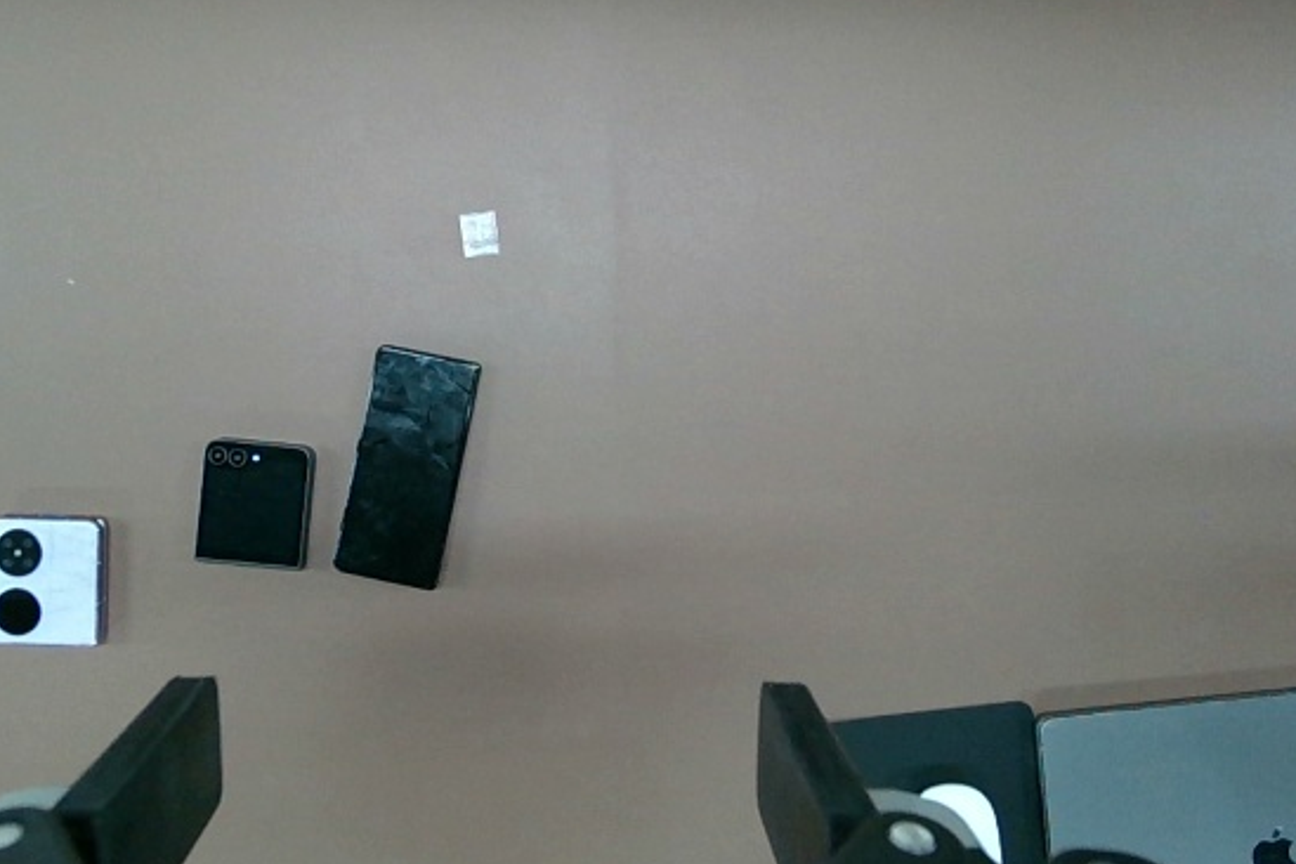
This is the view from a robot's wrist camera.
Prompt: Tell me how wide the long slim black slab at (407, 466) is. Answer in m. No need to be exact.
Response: approx. 0.07 m

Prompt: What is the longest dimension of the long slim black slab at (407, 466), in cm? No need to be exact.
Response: approx. 16 cm

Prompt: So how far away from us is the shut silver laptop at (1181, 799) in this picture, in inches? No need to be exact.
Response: approx. 25 in

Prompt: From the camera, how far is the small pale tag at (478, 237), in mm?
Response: approx. 628 mm

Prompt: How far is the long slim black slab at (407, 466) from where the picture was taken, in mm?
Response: approx. 622 mm

